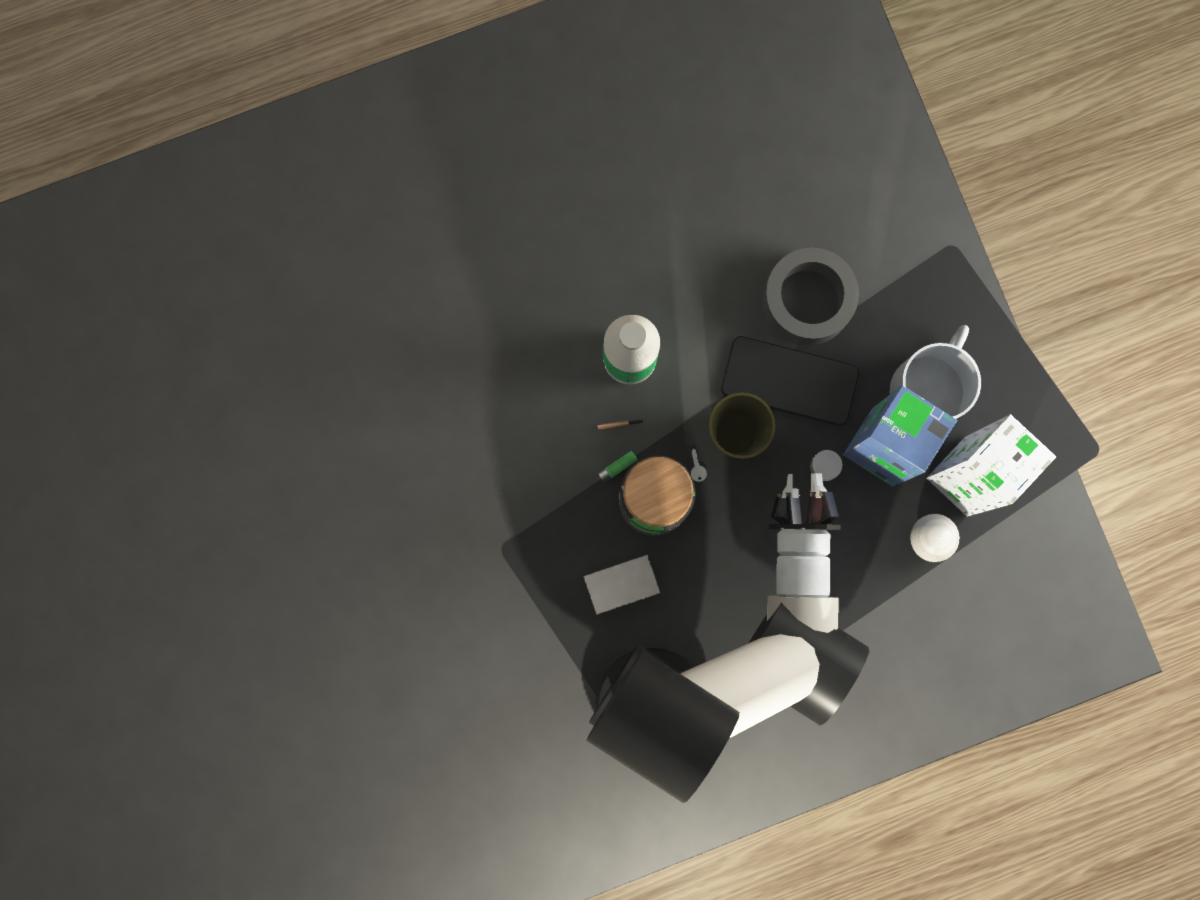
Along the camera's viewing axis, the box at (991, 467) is 1.7 metres out.
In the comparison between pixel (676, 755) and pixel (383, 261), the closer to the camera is pixel (676, 755).
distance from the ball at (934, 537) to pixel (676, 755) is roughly 0.5 metres
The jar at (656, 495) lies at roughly 1.8 metres from the camera.
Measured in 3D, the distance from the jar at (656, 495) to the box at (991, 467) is 0.4 metres.
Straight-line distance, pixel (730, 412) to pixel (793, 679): 0.4 metres.
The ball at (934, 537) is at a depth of 1.9 metres.
